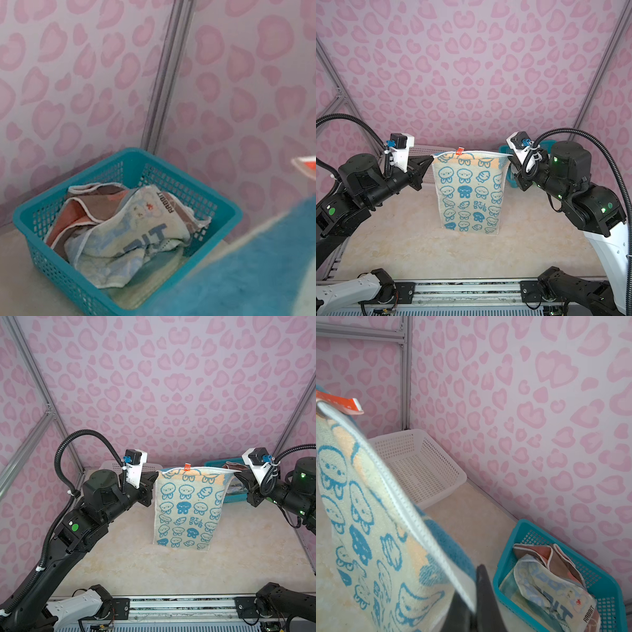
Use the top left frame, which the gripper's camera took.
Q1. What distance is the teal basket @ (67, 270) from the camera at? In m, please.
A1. The camera is 0.581 metres from the teal basket @ (67, 270).

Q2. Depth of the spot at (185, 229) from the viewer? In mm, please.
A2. Around 766 millimetres.

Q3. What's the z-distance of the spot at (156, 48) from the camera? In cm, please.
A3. Roughly 89.2 centimetres.

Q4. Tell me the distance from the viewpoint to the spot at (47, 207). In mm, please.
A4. 707 millimetres from the camera.

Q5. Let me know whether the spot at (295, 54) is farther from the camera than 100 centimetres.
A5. no

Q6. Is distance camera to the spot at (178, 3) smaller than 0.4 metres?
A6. no

